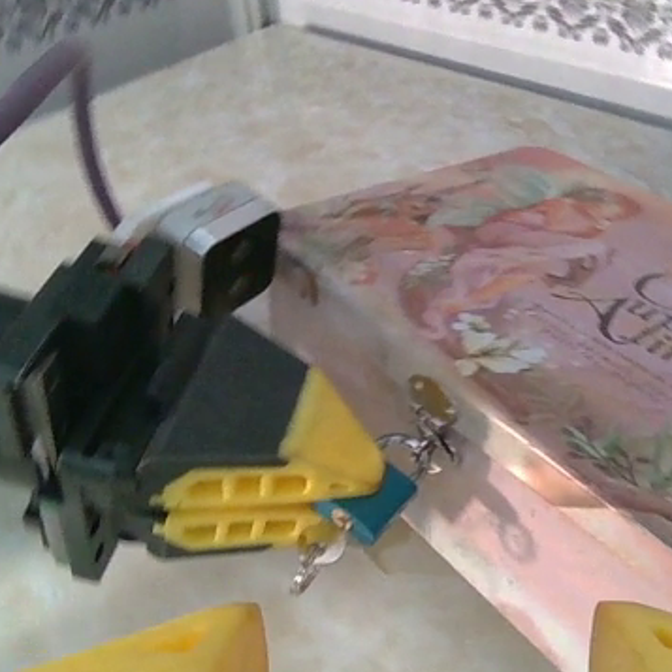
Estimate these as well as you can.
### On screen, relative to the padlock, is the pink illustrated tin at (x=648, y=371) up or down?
Up.

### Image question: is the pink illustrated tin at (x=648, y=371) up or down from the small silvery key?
Up.

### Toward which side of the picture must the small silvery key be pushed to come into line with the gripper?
Right.

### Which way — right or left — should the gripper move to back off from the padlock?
Right.

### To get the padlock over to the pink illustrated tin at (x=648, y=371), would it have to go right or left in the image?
Right.

